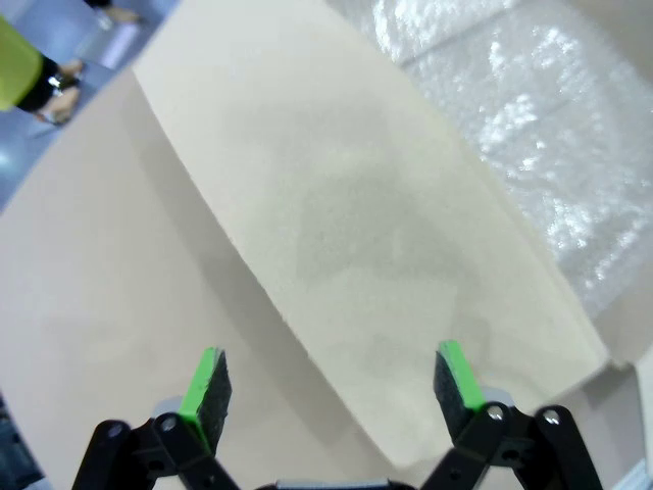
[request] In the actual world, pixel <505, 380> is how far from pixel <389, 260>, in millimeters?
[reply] 81
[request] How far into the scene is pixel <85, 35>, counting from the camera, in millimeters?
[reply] 1356
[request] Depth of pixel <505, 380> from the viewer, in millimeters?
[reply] 154
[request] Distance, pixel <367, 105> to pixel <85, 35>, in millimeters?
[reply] 1996
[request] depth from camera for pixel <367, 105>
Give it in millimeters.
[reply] 165
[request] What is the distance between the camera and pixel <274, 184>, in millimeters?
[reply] 192
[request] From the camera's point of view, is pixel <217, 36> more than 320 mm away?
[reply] no
